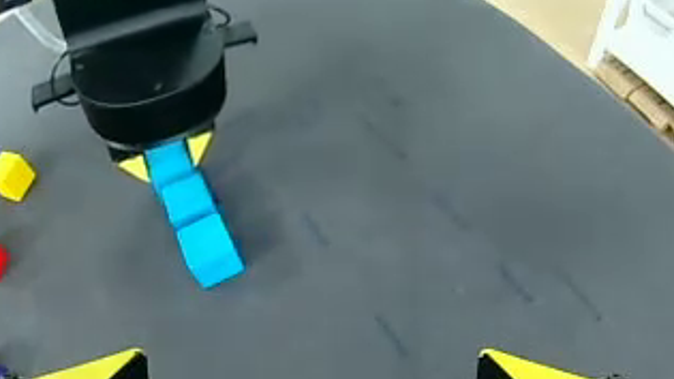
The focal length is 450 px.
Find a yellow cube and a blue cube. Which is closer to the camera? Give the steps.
Yellow cube: pixel (11, 172), depth ≈ 32.5 cm
Blue cube: pixel (208, 247), depth ≈ 26.5 cm
Comparison: 26.5 < 32.5
Closer to the camera: blue cube
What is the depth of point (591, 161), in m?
0.314
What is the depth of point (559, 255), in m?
0.273
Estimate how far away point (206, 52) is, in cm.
17.9
